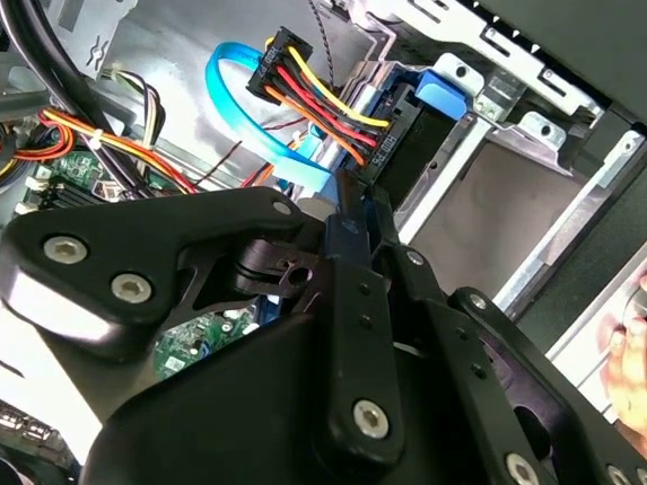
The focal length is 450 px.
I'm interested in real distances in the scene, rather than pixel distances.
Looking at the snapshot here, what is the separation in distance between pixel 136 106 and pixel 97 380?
0.27 meters

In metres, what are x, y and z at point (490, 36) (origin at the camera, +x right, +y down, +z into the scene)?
(0.049, -0.061, 0.129)

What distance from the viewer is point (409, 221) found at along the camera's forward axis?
167 mm

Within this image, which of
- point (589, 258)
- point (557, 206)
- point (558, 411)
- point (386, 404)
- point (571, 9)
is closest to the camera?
point (386, 404)

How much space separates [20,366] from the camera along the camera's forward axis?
2.84 inches

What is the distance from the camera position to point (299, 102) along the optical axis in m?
0.15

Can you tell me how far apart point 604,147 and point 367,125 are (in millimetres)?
77

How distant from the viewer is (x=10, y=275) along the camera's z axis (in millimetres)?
65

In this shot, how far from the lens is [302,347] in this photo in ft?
0.27

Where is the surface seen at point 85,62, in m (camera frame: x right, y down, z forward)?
(-0.126, -0.095, 0.232)

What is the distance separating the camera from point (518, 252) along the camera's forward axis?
0.20 metres

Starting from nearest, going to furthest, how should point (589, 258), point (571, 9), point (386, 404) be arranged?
1. point (386, 404)
2. point (571, 9)
3. point (589, 258)

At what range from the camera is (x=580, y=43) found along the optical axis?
0.13 meters

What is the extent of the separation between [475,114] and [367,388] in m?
0.12

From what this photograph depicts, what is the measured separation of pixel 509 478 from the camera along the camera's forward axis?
0.06 m

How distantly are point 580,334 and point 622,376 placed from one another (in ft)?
0.14

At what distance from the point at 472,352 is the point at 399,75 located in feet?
0.35

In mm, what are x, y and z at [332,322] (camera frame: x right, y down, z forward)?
(2, 14, 80)

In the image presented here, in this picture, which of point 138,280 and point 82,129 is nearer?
point 138,280

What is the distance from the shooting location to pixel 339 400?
65mm

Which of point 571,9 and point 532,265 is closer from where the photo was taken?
point 571,9

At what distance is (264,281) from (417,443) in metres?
0.06

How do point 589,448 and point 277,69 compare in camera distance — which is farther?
point 277,69
